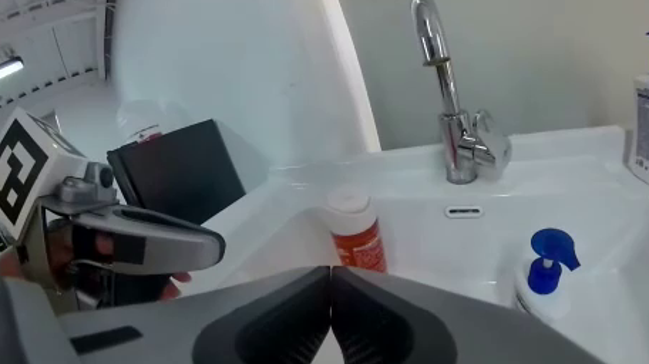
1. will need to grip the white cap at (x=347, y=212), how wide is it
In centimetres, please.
About 5.2 centimetres.
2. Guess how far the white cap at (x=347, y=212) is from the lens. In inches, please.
About 8.4 inches.
